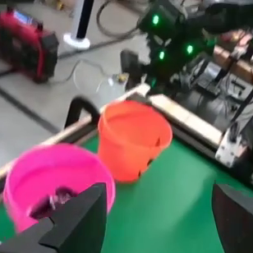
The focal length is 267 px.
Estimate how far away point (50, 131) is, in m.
1.806
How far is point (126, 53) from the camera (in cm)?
53.0
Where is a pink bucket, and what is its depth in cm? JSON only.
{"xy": [52, 188], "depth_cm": 45.1}
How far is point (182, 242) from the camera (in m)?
0.506
